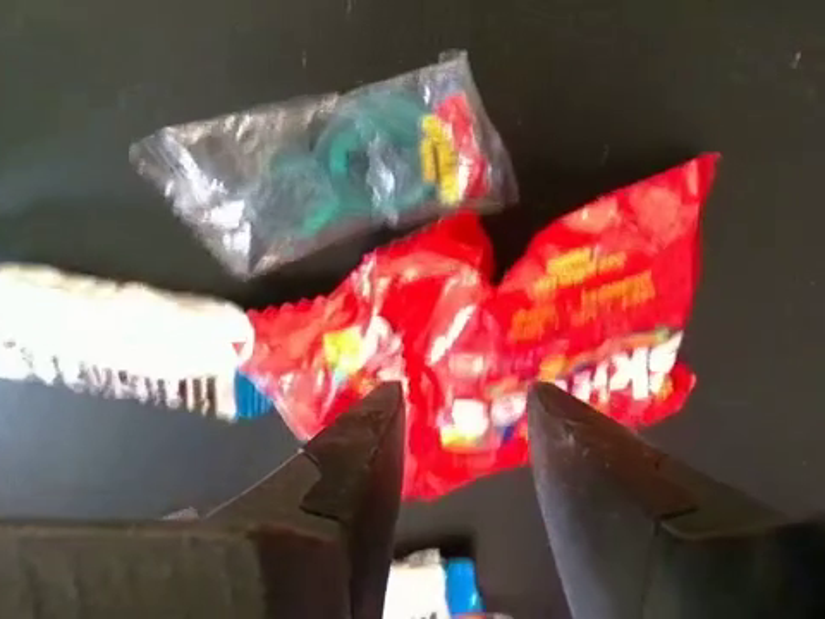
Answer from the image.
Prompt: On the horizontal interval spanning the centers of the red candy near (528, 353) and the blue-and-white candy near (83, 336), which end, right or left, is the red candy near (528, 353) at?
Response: right

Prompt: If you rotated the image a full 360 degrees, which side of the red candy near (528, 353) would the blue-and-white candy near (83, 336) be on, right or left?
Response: left

